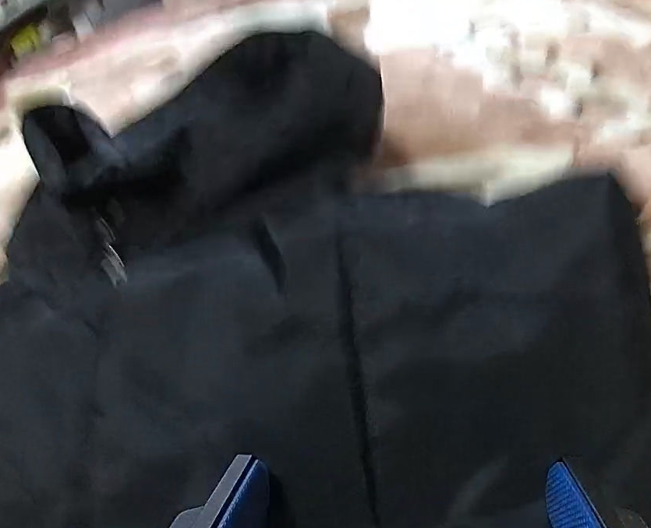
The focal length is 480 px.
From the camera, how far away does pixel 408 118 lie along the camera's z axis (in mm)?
368

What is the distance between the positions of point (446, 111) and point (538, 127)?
0.243ft

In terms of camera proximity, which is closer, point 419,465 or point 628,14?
point 419,465

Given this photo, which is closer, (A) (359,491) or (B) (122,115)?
(A) (359,491)

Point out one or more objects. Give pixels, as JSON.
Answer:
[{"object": "jacket", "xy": [329, 364]}]

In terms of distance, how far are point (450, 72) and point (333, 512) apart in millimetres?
410

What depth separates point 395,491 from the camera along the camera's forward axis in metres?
0.119

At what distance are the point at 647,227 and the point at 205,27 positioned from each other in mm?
774

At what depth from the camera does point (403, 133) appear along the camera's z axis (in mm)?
356

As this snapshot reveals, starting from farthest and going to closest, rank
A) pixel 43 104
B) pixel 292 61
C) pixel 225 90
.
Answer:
1. pixel 43 104
2. pixel 225 90
3. pixel 292 61

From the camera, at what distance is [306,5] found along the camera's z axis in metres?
0.713

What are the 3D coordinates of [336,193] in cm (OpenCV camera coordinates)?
(0.5, -3.8, 26.0)

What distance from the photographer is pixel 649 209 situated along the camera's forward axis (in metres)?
0.241

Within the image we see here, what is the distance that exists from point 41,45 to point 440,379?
6.380 feet

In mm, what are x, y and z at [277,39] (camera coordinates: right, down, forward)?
(-33, -136, 269)

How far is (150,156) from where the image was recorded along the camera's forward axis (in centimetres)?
27.7

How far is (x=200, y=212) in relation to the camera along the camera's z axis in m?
0.258

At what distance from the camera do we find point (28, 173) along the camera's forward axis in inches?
21.47
